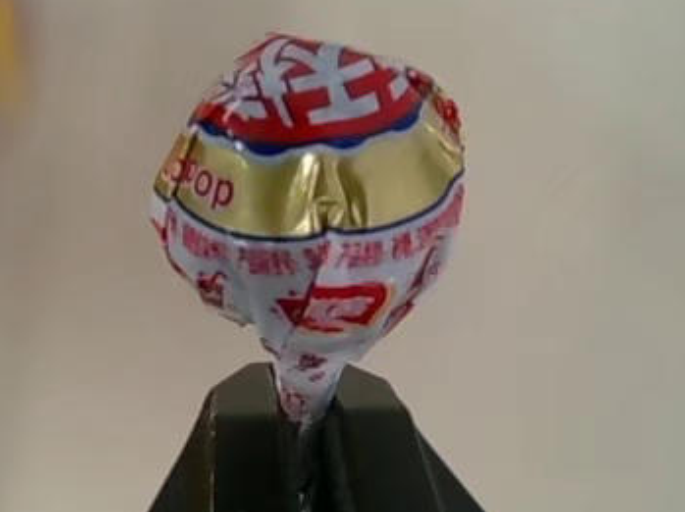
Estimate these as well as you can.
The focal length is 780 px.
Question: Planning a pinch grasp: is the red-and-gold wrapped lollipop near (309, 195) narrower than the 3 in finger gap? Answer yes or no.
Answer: Yes

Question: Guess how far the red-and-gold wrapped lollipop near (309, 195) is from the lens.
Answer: About 7.1 cm

